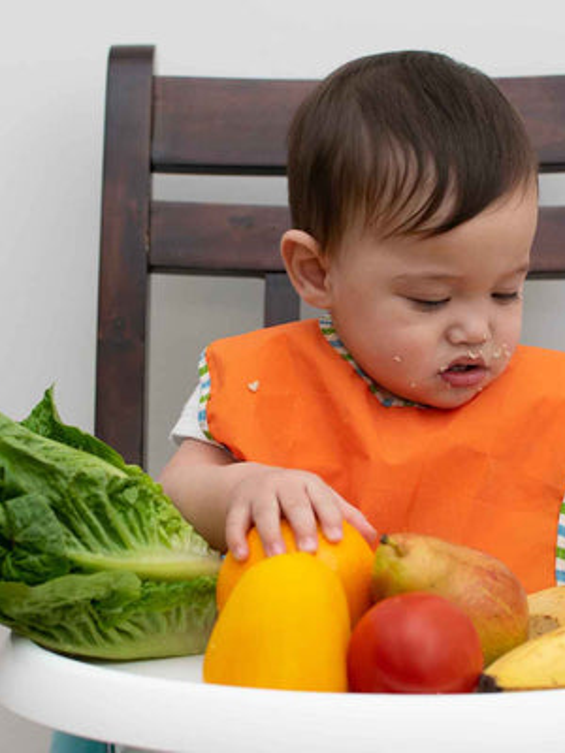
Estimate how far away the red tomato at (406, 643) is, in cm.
52.6
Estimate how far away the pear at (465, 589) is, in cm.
59.7
